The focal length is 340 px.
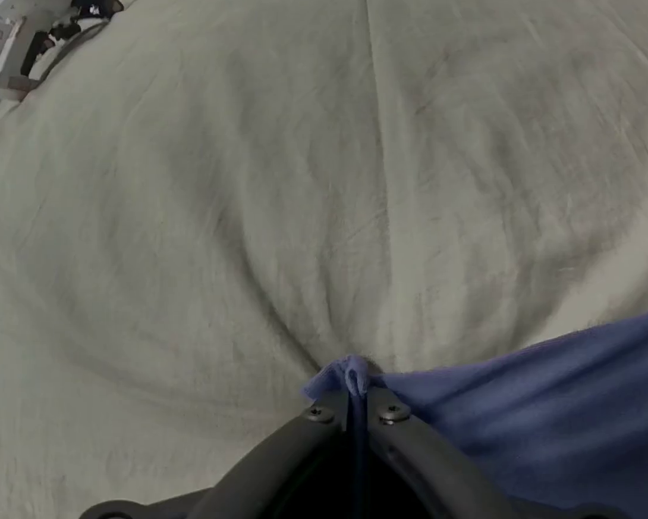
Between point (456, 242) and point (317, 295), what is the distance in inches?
1.94

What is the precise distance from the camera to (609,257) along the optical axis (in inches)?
3.62

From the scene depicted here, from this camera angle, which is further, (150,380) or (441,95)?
(441,95)

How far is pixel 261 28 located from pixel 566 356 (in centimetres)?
25.8

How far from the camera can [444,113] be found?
0.133 metres

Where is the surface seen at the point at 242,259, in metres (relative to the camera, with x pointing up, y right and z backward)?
(0.000, -0.029, -0.118)

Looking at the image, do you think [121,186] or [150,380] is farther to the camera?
[121,186]

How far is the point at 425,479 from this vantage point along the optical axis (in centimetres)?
6.1

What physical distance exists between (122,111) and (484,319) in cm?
23.8

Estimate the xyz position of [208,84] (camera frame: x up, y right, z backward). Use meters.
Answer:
(0.103, -0.071, -0.177)

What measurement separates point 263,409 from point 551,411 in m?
0.095

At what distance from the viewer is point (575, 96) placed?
0.128m

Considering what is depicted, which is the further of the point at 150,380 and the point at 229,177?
the point at 229,177

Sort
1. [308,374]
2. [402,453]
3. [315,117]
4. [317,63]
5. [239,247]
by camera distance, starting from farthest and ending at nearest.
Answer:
[317,63] > [315,117] > [239,247] > [308,374] > [402,453]

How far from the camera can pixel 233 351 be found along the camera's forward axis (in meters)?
0.104

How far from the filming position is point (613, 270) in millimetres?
90

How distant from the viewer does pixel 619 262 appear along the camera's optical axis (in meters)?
0.090

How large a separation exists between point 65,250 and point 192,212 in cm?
8.0

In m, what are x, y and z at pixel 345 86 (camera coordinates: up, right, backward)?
(0.085, 0.009, -0.152)

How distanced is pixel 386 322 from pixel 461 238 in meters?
0.038

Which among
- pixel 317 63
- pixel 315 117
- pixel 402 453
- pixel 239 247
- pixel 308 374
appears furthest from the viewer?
pixel 317 63

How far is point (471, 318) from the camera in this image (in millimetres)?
95

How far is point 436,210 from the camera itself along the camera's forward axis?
0.370 ft
